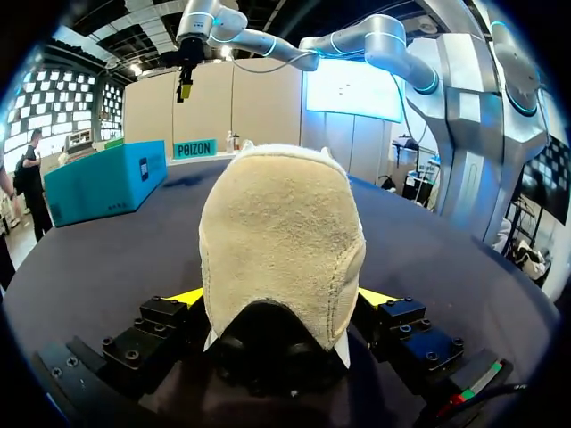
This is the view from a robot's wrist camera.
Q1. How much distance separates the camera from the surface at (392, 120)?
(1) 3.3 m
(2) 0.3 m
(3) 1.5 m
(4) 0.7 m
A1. (3) 1.5 m

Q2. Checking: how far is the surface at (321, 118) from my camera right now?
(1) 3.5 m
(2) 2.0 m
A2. (2) 2.0 m

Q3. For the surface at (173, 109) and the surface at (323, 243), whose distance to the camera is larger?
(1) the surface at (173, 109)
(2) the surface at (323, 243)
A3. (1) the surface at (173, 109)

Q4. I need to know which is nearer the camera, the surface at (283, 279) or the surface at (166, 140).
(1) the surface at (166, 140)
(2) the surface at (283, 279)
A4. (2) the surface at (283, 279)

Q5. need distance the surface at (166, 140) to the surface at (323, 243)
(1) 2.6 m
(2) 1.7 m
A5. (1) 2.6 m

